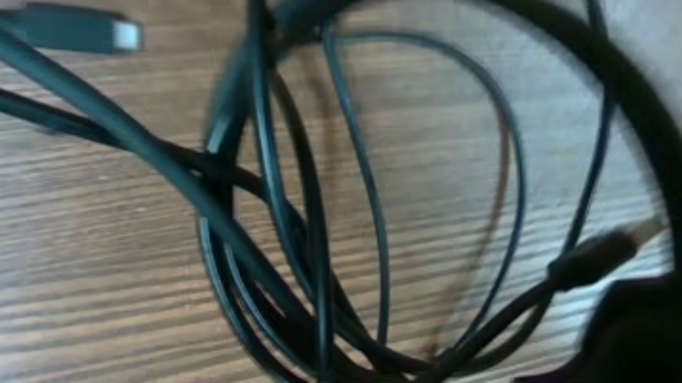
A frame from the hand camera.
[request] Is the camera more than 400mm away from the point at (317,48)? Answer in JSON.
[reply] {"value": false}
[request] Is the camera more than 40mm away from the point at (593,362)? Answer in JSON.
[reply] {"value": true}
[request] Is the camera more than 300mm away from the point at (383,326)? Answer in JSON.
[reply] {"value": false}
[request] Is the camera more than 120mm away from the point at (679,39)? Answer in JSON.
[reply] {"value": true}
